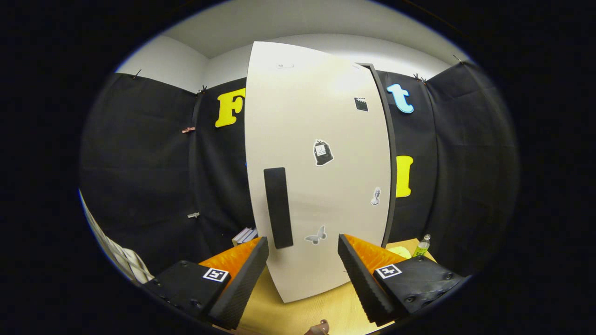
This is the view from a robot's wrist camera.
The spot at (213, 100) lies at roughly 0.841 m from the camera.
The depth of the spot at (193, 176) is 0.838 m.
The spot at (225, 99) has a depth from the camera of 0.830 m.
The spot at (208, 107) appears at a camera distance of 0.845 m.
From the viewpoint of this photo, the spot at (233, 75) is 0.836 m away.
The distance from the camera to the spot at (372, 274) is 0.067 m.
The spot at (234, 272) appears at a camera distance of 0.072 m.
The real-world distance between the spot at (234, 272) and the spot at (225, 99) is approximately 1.112 m.
